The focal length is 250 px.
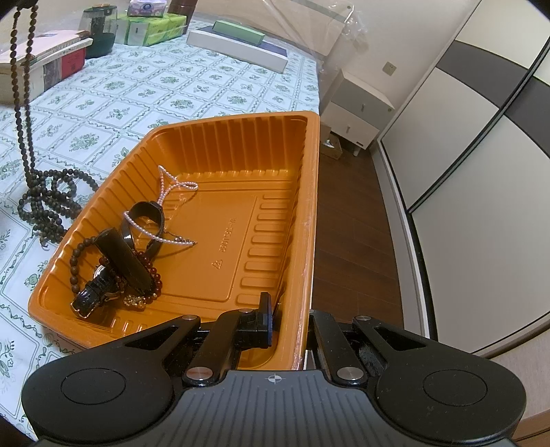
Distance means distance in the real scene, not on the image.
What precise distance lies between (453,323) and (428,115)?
125.5 cm

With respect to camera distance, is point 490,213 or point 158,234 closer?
point 158,234

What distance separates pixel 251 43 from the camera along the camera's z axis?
2.371 ft

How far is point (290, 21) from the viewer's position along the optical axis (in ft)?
4.063

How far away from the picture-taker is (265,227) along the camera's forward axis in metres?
0.235

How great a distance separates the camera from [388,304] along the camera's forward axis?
41.75 inches

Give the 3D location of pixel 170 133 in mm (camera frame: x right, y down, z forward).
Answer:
(-127, -128, 280)

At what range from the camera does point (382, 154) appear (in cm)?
170.0

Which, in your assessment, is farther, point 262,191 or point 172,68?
point 172,68

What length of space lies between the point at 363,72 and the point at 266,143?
1.788 metres

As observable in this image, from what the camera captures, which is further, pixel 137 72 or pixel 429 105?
pixel 429 105

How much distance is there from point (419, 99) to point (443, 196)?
2.875ft

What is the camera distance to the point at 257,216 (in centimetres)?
24.5

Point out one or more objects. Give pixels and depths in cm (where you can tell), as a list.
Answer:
- watch (92, 292): 15.9 cm
- cloth (86, 141): 28.5 cm
- dark green jar (98, 31)
- wood floor (347, 240): 119.5 cm
- orange plastic tray (312, 192): 16.7 cm
- pearl necklace (165, 192)

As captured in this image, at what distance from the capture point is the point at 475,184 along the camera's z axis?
0.867m

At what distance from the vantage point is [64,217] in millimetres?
214

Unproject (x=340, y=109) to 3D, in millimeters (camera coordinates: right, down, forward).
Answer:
(431, -832, 1489)

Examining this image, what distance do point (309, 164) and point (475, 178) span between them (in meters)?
1.136
